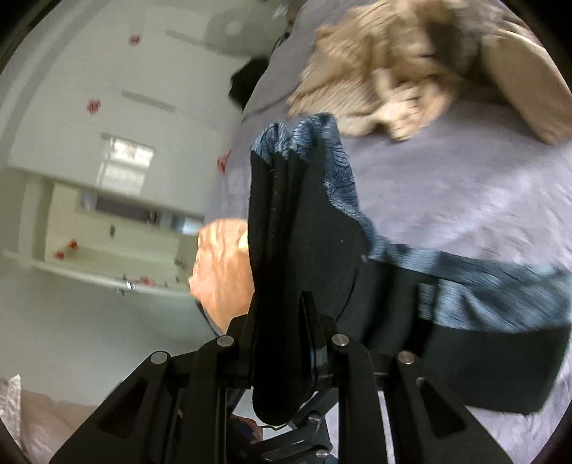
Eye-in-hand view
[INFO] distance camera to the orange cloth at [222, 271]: 27in
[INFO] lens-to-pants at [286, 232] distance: 5in
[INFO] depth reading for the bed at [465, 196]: 9in
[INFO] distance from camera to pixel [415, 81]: 11in
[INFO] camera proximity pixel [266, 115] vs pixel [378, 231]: pixel [378, 231]
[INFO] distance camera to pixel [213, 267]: 30in
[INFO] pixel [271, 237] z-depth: 5in
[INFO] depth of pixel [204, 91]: 58in
